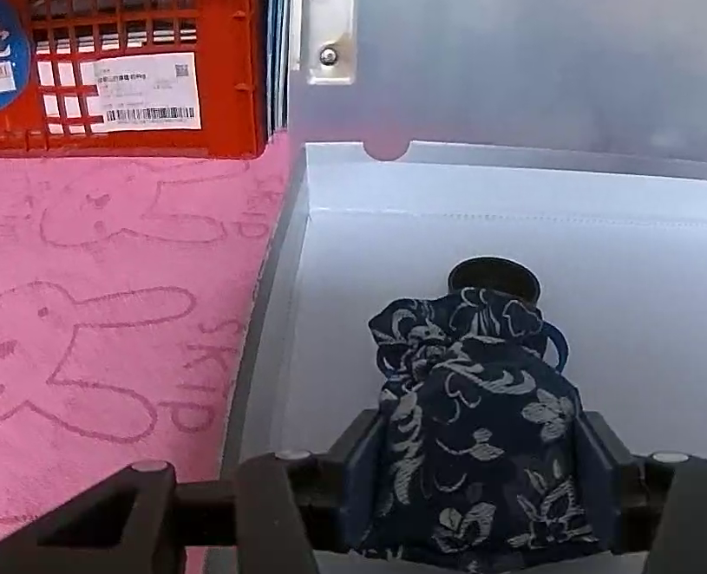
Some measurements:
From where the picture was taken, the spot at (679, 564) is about 6.6 cm away.
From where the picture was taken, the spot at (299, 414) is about 19.9 cm away.
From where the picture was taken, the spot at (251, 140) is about 33.1 cm away.
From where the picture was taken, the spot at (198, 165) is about 32.9 cm away.
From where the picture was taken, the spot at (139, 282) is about 25.4 cm away.
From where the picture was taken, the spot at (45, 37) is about 31.0 cm away.
